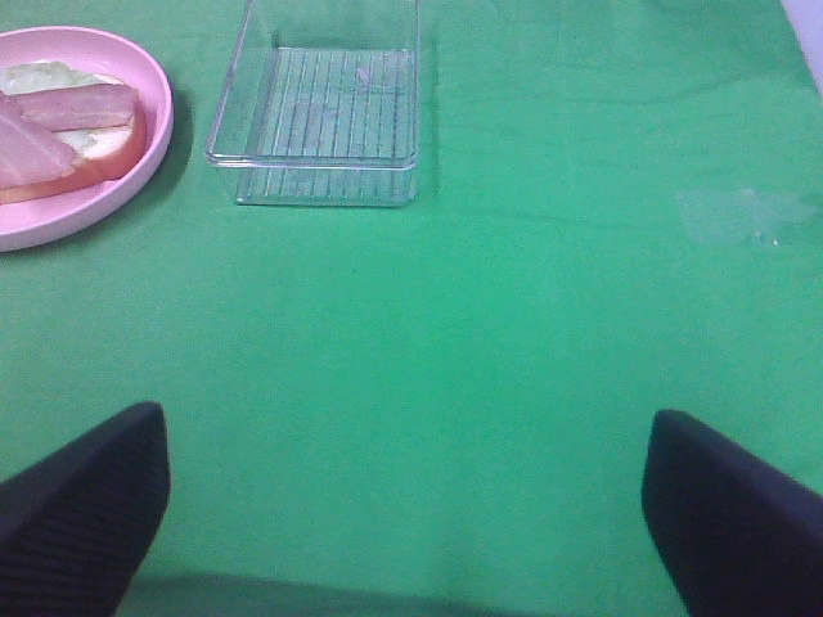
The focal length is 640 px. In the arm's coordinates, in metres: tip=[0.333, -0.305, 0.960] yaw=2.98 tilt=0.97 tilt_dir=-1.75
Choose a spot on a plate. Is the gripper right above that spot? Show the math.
Plate: pixel (35, 221)
Where the gripper would land: (389, 616)
Error right in the picture ≈ -0.228 m
Error up in the picture ≈ 0.230 m
Picture right, in the arm's axes = (cos(yaw), sin(yaw)) = (cos(2.98), sin(2.98)) = (-0.987, 0.161)
Picture up, in the arm's axes = (-sin(yaw), cos(yaw)) = (-0.161, -0.987)
Move = error right × picture right + error up × picture up = -0.228 × (-0.987, 0.161) + 0.230 × (-0.161, -0.987) = (0.188, -0.264) m
New position = tip + move = (0.333, -0.305) + (0.188, -0.264) = (0.521, -0.569) m
Length of the move = √(0.188² + (-0.264)²) = 0.324 m
Lined up (within 0.02 m)? 0.324 ≥ 0.02, so no
